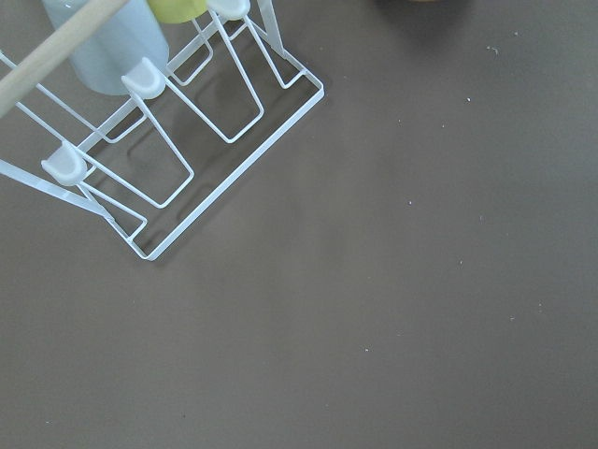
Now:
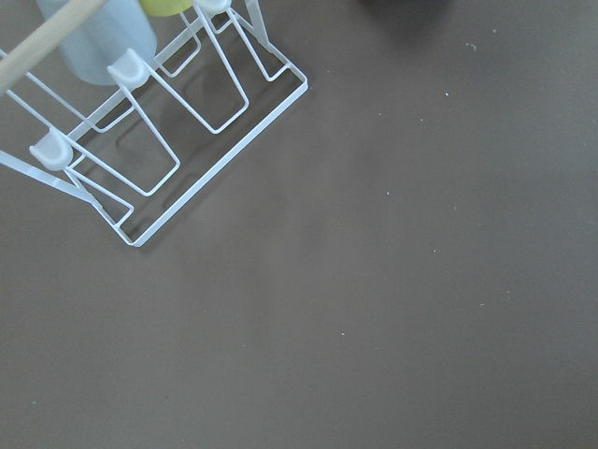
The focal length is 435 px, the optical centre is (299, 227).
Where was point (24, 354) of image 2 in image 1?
[35, 373]
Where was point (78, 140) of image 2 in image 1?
[88, 152]
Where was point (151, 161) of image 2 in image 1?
[164, 172]
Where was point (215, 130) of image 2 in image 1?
[229, 139]
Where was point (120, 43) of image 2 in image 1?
[133, 52]
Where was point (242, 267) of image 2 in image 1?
[259, 281]
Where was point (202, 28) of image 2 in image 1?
[214, 34]
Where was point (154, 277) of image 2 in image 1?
[168, 292]
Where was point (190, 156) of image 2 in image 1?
[204, 166]
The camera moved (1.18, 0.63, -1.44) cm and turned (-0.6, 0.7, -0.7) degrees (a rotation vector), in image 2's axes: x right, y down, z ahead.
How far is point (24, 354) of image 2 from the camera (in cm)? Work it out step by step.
Match in image 1: (35, 373)
Lens distortion: small
Corrected for the turn = (35, 373) rotated by (0.6, -0.7, 0.7) degrees = (27, 366)
Shift in y = 366 - 354 = 12 px
Pixels from centre = 366 - 227 = 139 px
Depth = (focal length * move down - pixels from centre * move ahead) / shift = (435 * 0.63 - 139 * (-1.44)) / 12 = (274.05 - (-200.16)) / 12 = 474.21 / 12 = 39.5 cm
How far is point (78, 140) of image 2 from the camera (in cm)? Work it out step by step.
Match in image 1: (88, 152)
Lens distortion: small
Corrected for the turn = (88, 152) rotated by (0.6, -0.7, 0.7) degrees = (82, 144)
Shift in x = 82 - 78 = 4 px, too small to triangulate
Estimated depth ≈ 43.5 cm
